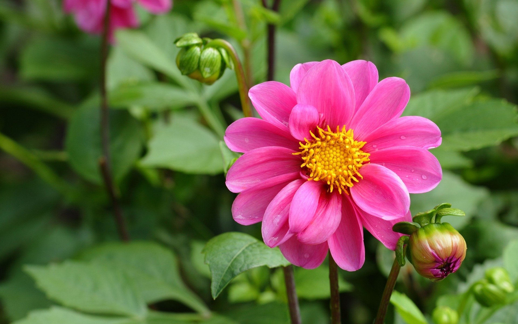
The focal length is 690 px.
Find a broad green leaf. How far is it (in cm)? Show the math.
Location: (147, 270)
Edge pixels: (96, 246), (207, 309)
Size in the image = √((207 - 96)² + (309 - 246)²) = 128 px
Actual size ≈ 6.5 cm
Distance from the camera = focal length · actual size / size in the image = 690 · 6.5 / 128 = 35.0 cm
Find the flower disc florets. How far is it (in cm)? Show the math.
Location: (333, 157)
Edge pixels: (300, 142), (362, 176)
Size in the image = √((362 - 300)² + (176 - 142)²) = 71 px
Actual size ≈ 2.5 cm
Distance from the camera = focal length · actual size / size in the image = 690 · 2.5 / 71 = 24.3 cm
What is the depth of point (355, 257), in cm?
23.2
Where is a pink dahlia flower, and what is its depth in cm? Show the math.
Location: (330, 162)
Edge pixels: (243, 224), (409, 94)
Size in the image = √((409 - 243)² + (224 - 94)²) = 211 px
Actual size ≈ 7.3 cm
Distance from the camera = focal length · actual size / size in the image = 690 · 7.3 / 211 = 23.9 cm
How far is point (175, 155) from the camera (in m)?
0.35
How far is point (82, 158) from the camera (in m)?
0.40
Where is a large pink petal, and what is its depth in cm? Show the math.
Location: (261, 167)
Edge pixels: (226, 179), (297, 155)
Size in the image = √((297 - 226)² + (179 - 155)²) = 75 px
Actual size ≈ 2.6 cm
Distance from the camera = focal length · actual size / size in the image = 690 · 2.6 / 75 = 23.9 cm
